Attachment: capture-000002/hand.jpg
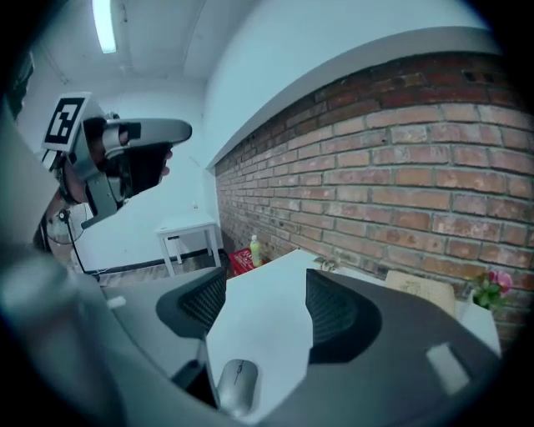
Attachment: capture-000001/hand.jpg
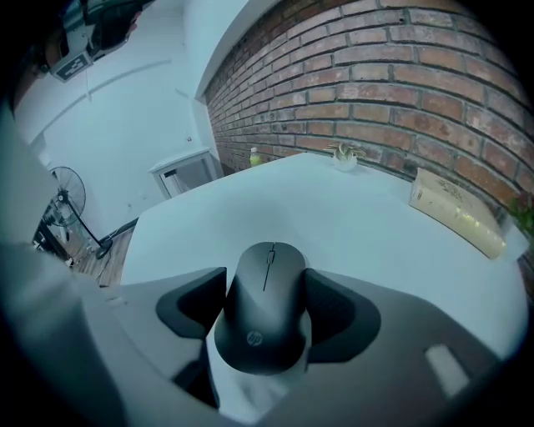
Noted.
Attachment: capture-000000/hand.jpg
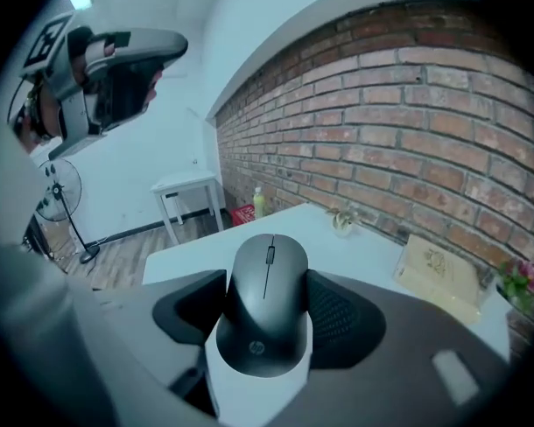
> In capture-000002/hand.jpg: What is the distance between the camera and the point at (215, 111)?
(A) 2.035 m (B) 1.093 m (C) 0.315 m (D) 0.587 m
(B)
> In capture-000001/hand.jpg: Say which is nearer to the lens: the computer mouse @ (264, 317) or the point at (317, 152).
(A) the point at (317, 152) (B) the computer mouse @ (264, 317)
(B)
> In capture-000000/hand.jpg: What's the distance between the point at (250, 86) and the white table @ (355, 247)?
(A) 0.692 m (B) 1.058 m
(B)
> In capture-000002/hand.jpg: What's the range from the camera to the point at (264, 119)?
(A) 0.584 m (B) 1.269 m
(A)
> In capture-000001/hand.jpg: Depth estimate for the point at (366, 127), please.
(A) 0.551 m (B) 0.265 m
(B)
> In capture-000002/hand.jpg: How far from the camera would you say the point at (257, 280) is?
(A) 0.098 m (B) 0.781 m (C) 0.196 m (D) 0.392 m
(D)
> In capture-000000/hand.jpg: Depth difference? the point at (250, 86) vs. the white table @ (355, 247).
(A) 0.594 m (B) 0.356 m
(B)
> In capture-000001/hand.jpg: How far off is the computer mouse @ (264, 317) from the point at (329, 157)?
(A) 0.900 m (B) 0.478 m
(B)
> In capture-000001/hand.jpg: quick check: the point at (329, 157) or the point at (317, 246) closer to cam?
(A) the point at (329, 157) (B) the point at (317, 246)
(B)
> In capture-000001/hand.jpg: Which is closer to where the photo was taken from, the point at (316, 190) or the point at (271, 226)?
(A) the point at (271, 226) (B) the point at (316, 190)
(A)
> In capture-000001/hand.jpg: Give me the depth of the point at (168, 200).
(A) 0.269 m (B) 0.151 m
(A)
